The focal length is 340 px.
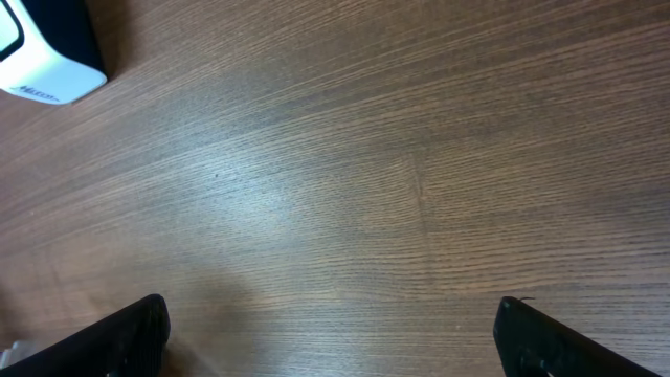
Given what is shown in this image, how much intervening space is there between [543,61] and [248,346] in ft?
1.034

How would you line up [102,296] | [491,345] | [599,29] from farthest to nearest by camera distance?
1. [102,296]
2. [491,345]
3. [599,29]

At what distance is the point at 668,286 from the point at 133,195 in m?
0.421

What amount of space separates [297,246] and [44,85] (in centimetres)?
28.3

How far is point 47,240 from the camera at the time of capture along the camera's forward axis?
0.404 m

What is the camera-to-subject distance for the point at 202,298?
0.320 meters

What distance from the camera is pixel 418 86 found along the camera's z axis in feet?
0.752

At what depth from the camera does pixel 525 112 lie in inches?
8.17

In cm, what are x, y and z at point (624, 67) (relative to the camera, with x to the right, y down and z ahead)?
(16.3, -6.7, 18.8)

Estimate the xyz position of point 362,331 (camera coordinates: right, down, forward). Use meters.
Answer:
(0.024, 0.111, 0.262)

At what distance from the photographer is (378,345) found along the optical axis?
25.8 centimetres

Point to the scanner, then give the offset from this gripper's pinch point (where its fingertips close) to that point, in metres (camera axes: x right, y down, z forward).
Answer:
(43, 52), offset (-0.240, -0.147, 0.185)

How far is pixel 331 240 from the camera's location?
264 millimetres

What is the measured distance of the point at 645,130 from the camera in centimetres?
18.7

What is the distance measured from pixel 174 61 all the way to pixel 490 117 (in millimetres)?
268

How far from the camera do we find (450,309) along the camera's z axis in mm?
235

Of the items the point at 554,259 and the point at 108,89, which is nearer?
the point at 554,259

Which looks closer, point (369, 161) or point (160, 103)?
point (369, 161)
